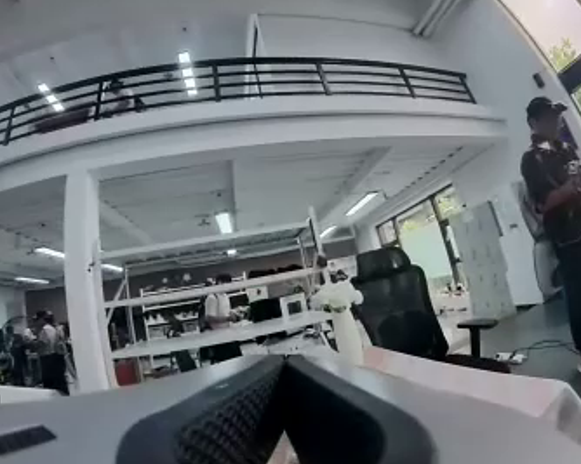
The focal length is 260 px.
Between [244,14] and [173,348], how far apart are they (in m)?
4.28

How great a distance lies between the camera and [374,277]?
4.772 ft

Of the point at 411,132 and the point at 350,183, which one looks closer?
the point at 411,132

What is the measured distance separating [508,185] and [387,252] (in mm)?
2856

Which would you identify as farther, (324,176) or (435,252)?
(435,252)

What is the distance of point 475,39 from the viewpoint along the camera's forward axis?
3011 millimetres

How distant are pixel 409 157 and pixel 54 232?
5.73 meters

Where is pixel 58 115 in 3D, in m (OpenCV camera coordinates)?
(-2.637, -1.306, 2.243)

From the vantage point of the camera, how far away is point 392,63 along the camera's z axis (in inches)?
121.75

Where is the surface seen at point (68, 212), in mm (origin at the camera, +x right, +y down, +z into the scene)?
(-1887, -152, 1843)

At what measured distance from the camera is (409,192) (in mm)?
5077

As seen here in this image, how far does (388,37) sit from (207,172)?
11.864ft

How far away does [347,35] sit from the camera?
3367 mm

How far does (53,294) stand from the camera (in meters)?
4.90

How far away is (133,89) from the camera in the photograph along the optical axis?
8.269ft

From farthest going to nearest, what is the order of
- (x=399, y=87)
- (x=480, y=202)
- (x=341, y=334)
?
1. (x=480, y=202)
2. (x=399, y=87)
3. (x=341, y=334)

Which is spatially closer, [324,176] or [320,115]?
[320,115]

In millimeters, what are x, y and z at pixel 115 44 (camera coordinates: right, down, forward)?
(-3370, -3594, 3820)

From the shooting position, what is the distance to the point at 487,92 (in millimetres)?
3095

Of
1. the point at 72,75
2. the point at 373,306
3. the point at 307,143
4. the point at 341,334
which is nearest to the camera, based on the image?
the point at 341,334

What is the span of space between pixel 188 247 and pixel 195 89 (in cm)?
173.4

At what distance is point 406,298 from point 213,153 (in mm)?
1949

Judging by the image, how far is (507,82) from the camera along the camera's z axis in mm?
2758
